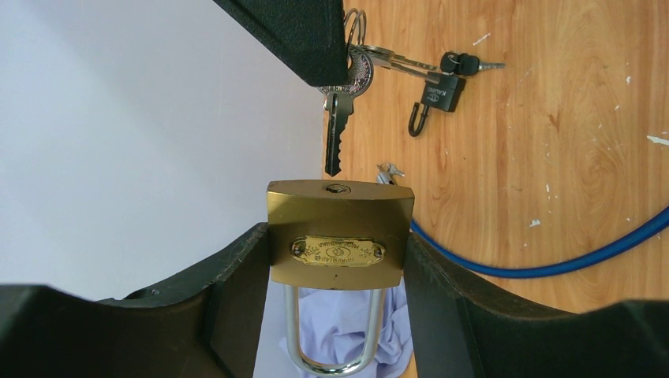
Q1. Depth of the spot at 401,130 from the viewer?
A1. 58.0 centimeters

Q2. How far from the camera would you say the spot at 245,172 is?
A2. 69.3 centimeters

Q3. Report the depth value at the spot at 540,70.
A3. 39.3 centimeters

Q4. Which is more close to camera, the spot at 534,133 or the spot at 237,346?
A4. the spot at 237,346

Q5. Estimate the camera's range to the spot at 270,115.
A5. 72.6 centimeters

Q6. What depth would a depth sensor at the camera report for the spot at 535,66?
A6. 39.6 centimeters

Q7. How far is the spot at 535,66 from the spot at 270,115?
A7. 50.1 centimeters

